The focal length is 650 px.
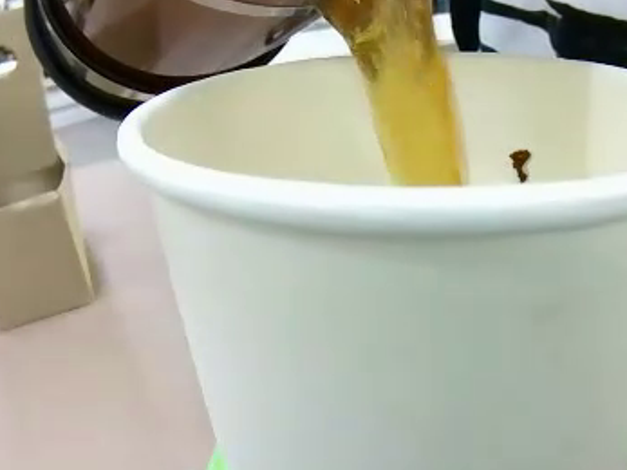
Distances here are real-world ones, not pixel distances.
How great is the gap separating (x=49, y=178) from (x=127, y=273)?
106 mm

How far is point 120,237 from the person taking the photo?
598 millimetres

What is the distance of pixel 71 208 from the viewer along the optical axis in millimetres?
481

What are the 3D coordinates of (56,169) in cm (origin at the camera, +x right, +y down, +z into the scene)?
(-21.6, -5.5, 52.3)

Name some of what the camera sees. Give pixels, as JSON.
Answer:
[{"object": "drink", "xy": [403, 93]}]

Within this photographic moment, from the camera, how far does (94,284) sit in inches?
20.14

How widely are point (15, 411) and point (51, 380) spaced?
34mm

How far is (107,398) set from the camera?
0.36 m

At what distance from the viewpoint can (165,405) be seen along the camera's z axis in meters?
0.35

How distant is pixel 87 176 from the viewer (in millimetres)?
820

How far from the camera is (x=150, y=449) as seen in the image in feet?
1.04

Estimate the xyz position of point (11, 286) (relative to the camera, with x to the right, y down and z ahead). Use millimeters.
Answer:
(-224, 37, 451)

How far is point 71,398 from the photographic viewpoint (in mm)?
368

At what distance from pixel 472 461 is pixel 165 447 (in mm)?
280
